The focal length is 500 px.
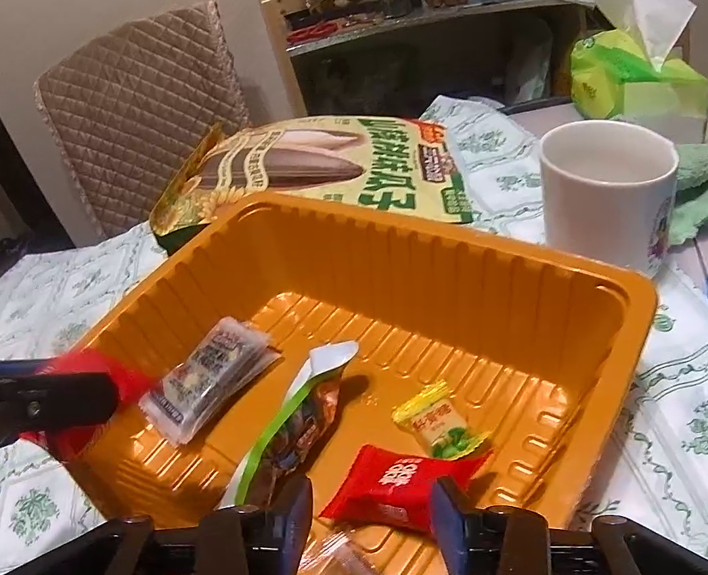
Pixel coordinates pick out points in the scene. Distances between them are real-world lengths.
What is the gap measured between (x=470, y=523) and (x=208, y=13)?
1047 mm

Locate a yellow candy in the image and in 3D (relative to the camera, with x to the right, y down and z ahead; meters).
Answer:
(441, 425), at (0.041, 0.064, 0.230)

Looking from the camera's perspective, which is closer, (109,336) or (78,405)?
(78,405)

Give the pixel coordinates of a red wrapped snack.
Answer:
(97, 361)

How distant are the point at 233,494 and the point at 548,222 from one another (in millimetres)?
229

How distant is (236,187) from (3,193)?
10.194 feet

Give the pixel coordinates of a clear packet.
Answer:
(209, 383)

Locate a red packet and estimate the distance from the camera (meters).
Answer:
(399, 483), 0.194 meters

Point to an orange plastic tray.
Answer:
[441,251]

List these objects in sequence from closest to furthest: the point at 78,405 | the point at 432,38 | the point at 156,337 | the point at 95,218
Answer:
the point at 78,405 → the point at 156,337 → the point at 95,218 → the point at 432,38

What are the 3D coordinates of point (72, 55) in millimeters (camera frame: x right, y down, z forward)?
(-591, -517, 877)

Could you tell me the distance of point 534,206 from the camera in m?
0.37

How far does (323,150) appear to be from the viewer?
44.5cm

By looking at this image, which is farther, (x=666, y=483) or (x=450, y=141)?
(x=450, y=141)

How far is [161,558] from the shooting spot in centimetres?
7.6

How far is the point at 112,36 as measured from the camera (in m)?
0.88

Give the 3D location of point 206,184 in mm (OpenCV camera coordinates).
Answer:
(-126, -92, 421)

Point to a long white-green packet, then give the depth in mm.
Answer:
[290,434], 233 mm

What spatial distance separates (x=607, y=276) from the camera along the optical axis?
0.674 feet

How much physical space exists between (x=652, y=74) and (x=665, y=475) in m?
0.35

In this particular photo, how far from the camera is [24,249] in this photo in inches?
101.61

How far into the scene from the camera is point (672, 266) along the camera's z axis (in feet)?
0.92

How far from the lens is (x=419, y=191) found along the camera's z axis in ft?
1.32
